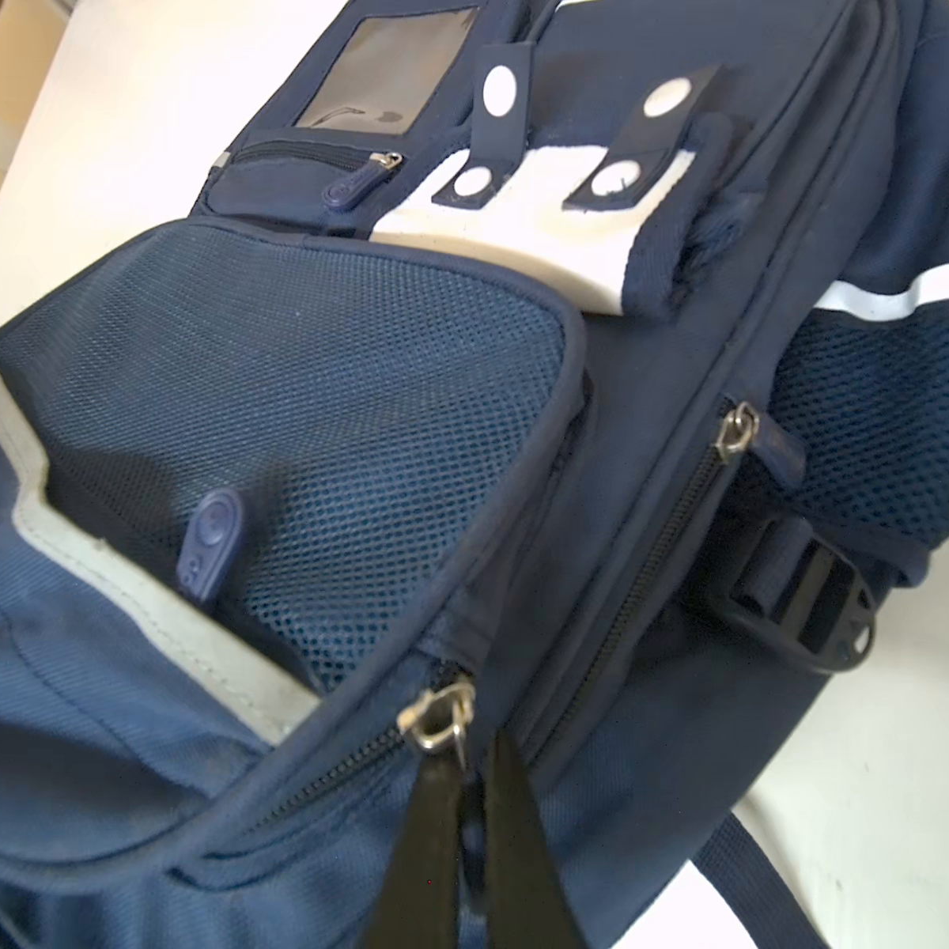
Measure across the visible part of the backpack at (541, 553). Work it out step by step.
True size ≈ 32.5 cm
Edge pixels: (204, 182), (750, 783)
Size in pixels = √((750 - 204)² + (783 - 182)²) = 812 px
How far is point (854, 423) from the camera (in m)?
0.16
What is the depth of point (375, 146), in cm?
22.6
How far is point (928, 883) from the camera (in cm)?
17.5
